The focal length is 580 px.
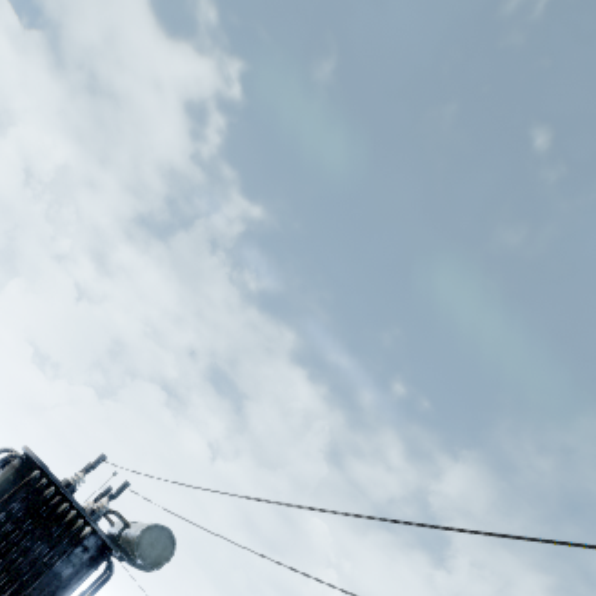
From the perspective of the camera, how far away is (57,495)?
33.8ft

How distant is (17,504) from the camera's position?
9.48 meters

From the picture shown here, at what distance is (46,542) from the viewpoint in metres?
9.50

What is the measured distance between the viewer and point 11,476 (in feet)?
33.2

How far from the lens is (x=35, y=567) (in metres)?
9.29

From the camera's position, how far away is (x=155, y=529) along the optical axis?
1063cm

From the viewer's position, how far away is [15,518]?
941 cm

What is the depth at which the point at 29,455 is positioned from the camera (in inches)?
412

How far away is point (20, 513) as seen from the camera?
9.49 m
